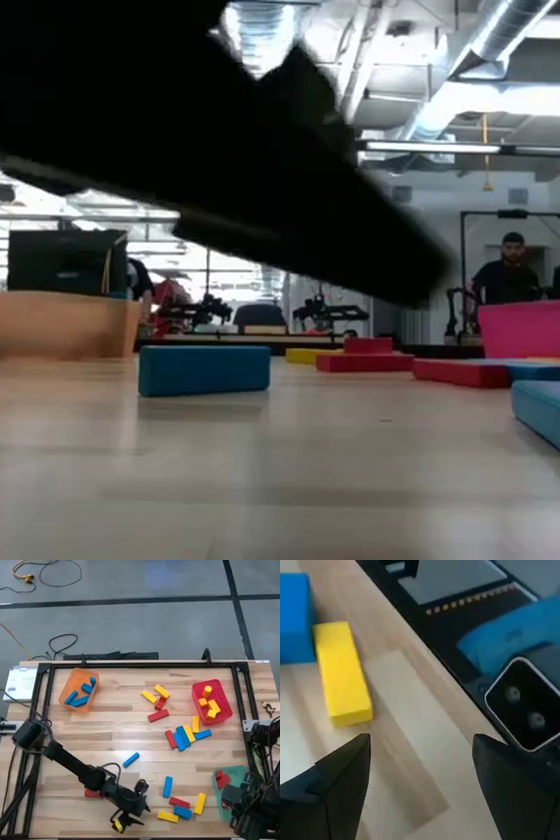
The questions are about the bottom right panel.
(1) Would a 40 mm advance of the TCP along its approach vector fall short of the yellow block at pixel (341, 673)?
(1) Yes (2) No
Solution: (1)
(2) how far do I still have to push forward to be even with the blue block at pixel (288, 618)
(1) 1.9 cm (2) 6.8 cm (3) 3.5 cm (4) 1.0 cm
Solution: (2)
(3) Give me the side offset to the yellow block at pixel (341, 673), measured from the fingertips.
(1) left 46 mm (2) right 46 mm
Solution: (1)
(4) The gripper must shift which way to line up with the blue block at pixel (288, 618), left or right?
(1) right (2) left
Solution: (2)
